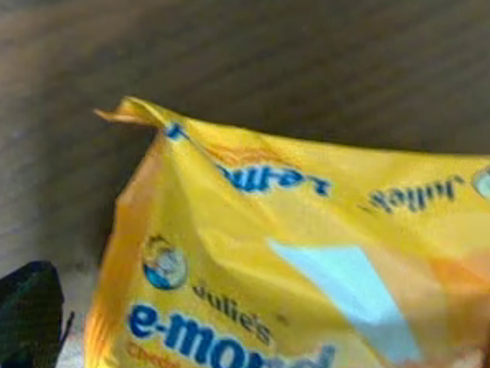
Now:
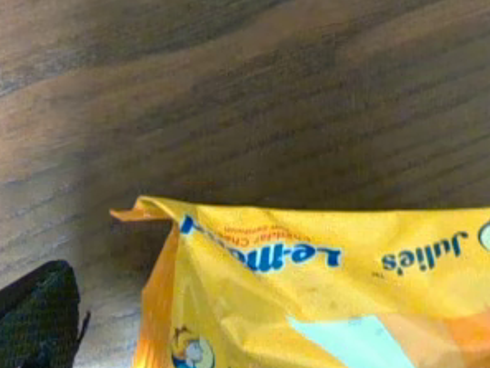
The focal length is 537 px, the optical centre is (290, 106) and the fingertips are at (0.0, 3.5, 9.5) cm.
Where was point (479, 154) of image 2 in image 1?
[443, 72]
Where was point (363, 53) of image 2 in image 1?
out of view
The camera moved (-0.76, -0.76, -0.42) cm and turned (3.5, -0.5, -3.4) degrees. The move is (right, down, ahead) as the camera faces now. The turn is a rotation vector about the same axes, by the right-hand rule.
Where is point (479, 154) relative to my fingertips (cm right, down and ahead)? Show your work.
In image 1: (443, 72)
Lens distortion: small
Corrected for the turn = (443, 72) rotated by (-3.5, 0.5, 3.4) degrees = (449, 114)
Parallax in y = 114 - 154 = -40 px
Pixels from centre = 114 - 106 = 8 px
Depth = (focal length * move down - pixels from centre * move ahead) / parallax = (537 * (-0.76) - 8 * (-0.42)) / (-40) = (-408.12 - (-3.36)) / (-40) = -404.76 / (-40) = 10.1 cm
Right of the camera = (x - centre x) * depth / focal length = (479 - 290) * 10.1 / 537 = 3.6 cm
Down from the camera = (y - centre y) * depth / focal length = (154 - 106) * 10.1 / 537 = 0.9 cm
From the fingertips = (right, down, depth) - fingertips = (3.6, 0.9, 10.1) - (0.0, 3.5, 9.5) = (3.6, -2.6, 0.6) cm
Between the fingers? no
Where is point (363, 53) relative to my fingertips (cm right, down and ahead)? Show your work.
In image 1: out of view, so can't triangulate
Estimated depth ~ 10.5 cm
Right of the camera = (x - centre x) * depth / focal length = (363 - 290) * 10.5 / 537 = 1.4 cm
Down from the camera = (y - centre y) * depth / focal length = (53 - 106) * 10.5 / 537 = -1.0 cm
From the fingertips = (right, down, depth) - fingertips = (1.4, -1.0, 10.5) - (0.0, 3.5, 9.5) = (1.4, -4.5, 1.0) cm
Between the fingers? no
